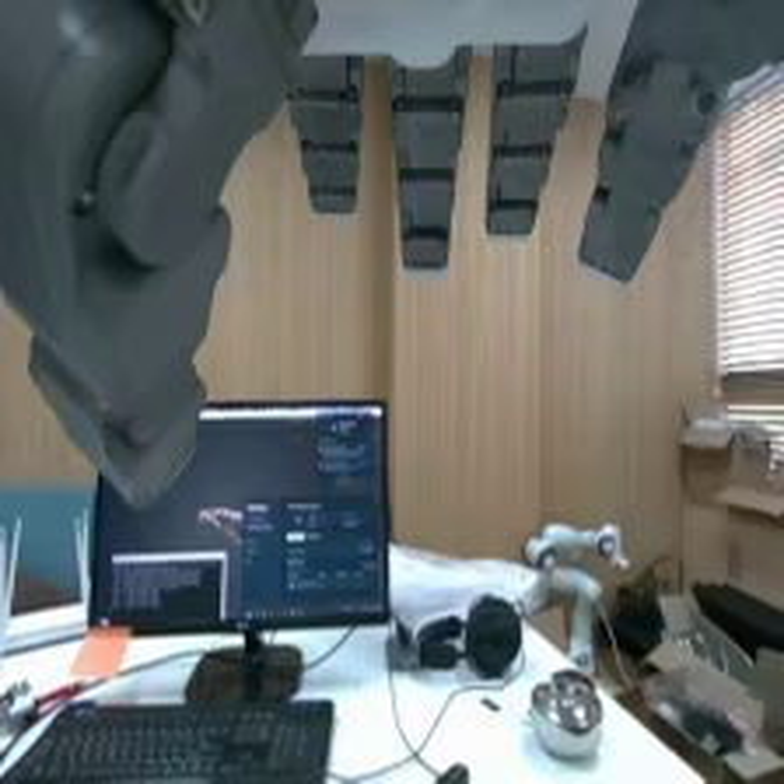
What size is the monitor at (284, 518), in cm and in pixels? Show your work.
Physical span ≈ 54.5 cm
Edges: (96, 518), (386, 518)
Span in pixels = 386 - 96 = 290 px
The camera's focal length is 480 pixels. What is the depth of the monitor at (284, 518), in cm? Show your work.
Depth = focal length · physical span / span in pixels = 480 · 54.5 / 290 = 90.2 cm
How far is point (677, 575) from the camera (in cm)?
317.4
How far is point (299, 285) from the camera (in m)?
2.657
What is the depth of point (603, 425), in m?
3.139
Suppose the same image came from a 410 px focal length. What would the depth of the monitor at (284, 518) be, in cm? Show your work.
Depth = focal length · physical span / span in pixels = 410 · 54.5 / 290 = 77.1 cm
